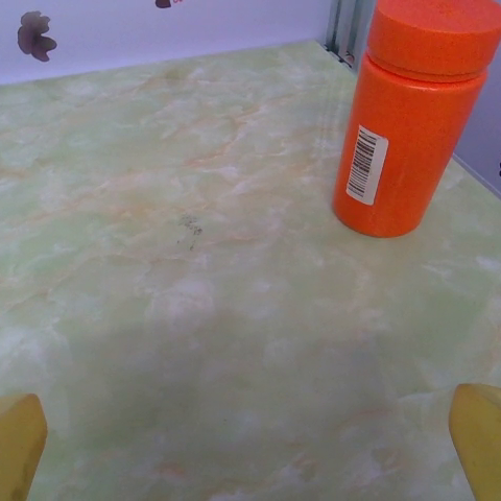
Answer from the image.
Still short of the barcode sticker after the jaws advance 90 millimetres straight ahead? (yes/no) yes
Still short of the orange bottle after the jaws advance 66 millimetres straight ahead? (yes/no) yes
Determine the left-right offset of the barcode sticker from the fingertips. 60 millimetres to the right, more or less.
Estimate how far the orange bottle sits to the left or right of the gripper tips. About 75 millimetres to the right.
